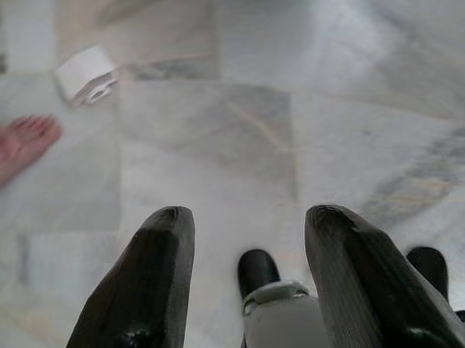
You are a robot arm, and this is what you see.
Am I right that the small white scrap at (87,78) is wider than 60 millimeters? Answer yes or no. Yes.
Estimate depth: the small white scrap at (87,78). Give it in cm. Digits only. 70.3
